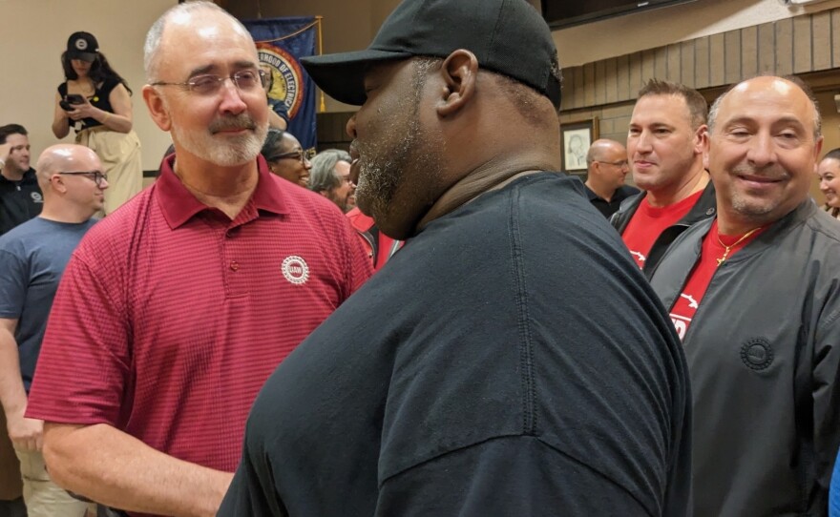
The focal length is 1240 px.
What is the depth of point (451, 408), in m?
1.26
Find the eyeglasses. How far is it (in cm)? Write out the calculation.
Position in the image: (217, 80)
Edges: (152, 85), (267, 78)
Size in the image = √((267 - 152)² + (85 - 78)²) = 115 px
Real size ≈ 15.7 cm
Distance = focal length · real size / size in the image = 1240 · 15.7 / 115 = 169.3 cm
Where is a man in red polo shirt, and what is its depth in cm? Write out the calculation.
Position in the image: (665, 171)
Edges: (648, 276), (675, 83)
Size in the image = √((675 - 648)² + (276 - 83)²) = 195 px
Real size ≈ 36.1 cm
Distance = focal length · real size / size in the image = 1240 · 36.1 / 195 = 229.6 cm
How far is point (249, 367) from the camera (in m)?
1.61
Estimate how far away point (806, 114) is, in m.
1.85
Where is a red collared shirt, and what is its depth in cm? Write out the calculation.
Position in the image: (190, 314)
Edges: (32, 417), (339, 211)
Size in the image = √((339 - 32)² + (417 - 211)²) = 370 px
Real size ≈ 48.0 cm
Distance = focal length · real size / size in the image = 1240 · 48.0 / 370 = 160.9 cm
